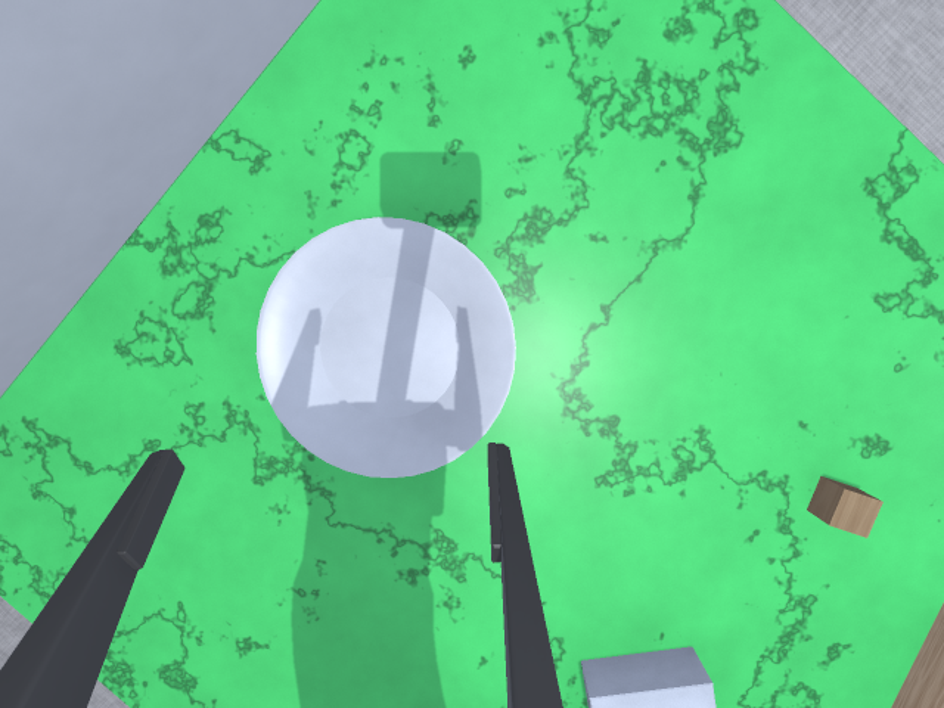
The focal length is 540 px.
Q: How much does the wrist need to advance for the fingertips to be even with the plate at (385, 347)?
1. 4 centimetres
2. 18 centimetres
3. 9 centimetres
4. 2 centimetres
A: 2. 18 centimetres
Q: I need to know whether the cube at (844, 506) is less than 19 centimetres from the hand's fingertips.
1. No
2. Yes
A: 1. No
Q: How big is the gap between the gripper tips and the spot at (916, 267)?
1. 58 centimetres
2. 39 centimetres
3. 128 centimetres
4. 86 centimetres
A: 2. 39 centimetres
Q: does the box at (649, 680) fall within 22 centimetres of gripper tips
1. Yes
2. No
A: 2. No
